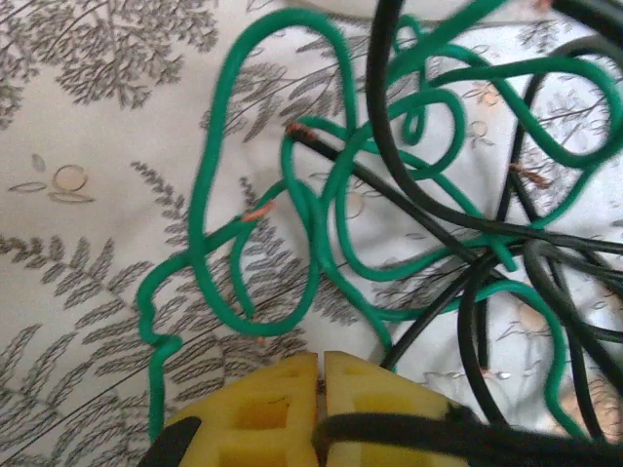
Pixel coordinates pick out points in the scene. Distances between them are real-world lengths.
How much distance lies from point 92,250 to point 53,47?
57mm

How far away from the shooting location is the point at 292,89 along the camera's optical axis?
0.113 metres

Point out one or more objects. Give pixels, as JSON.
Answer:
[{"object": "green cable", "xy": [200, 233]}]

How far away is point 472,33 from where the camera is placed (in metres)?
0.129

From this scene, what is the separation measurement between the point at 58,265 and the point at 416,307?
0.093 meters

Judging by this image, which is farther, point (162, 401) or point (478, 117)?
point (478, 117)

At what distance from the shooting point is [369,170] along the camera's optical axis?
108 millimetres

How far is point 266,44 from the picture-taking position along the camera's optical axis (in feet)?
0.373

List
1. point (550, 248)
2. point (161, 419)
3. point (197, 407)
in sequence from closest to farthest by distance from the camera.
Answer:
point (197, 407), point (161, 419), point (550, 248)

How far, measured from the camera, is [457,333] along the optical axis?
106 millimetres

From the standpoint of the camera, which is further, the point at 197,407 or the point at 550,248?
the point at 550,248

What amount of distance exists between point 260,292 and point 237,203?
0.081 ft

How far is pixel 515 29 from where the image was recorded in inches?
5.22

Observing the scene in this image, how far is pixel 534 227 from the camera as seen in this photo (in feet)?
0.371

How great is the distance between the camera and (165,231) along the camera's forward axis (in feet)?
0.320

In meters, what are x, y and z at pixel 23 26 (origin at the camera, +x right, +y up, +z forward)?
(-0.077, 0.055, 0.102)

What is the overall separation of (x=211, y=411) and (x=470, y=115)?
0.113 metres

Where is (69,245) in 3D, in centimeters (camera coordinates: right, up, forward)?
(-5.9, -0.3, 9.3)
